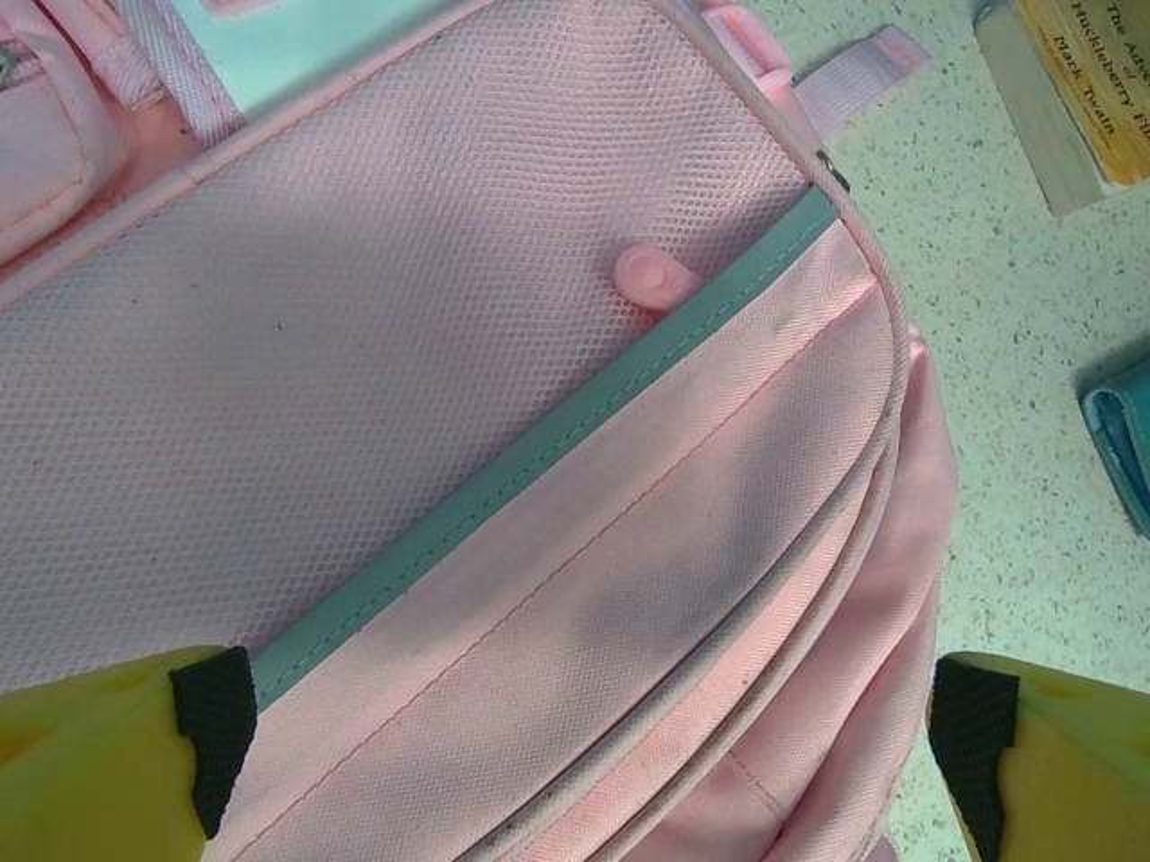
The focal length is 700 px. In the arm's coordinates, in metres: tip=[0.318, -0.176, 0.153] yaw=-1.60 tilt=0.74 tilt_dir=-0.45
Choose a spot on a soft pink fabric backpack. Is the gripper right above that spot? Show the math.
Soft pink fabric backpack: pixel (568, 564)
Spot straight below the gripper: (492, 643)
Offset right in the picture ≈ 0.016 m
Offset up in the picture ≈ 0.016 m
Picture right, in the arm's axes = (cos(yaw), sin(yaw)) = (cos(-1.60), sin(-1.60)) = (-0.029, -1.000)
Picture up, in the arm's axes = (-sin(yaw), cos(yaw)) = (1.000, -0.029)
Move = offset right * picture right + offset up * picture up = 0.016 * (-0.029, -1.000) + 0.016 * (1.000, -0.029) = (0.016, -0.016) m
Goal = tip + move = (0.318, -0.176) + (0.016, -0.016) = (0.334, -0.192) m
Length of the move = sqrt(0.016^2 + (-0.016)^2) = 0.023 m
Lined up (within 0.02 m)? 0.023 >= 0.02, so no
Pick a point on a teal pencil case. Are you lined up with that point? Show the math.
Teal pencil case: pixel (1116, 408)
Spot straight below the gripper: (492, 643)
Offset right in the picture ≈ 0.308 m
Offset up in the picture ≈ 0.088 m
Picture right, in the arm's axes = (cos(yaw), sin(yaw)) = (cos(-1.60), sin(-1.60)) = (-0.029, -1.000)
Picture up, in the arm's axes = (-sin(yaw), cos(yaw)) = (1.000, -0.029)
Move = offset right * picture right + offset up * picture up = 0.308 * (-0.029, -1.000) + 0.088 * (1.000, -0.029) = (0.079, -0.311) m
Goal = tip + move = (0.318, -0.176) + (0.079, -0.311) = (0.397, -0.487) m
Length of the move = sqrt(0.079^2 + (-0.311)^2) = 0.321 m
Lined up (within 0.02 m)? 0.321 >= 0.02, so no
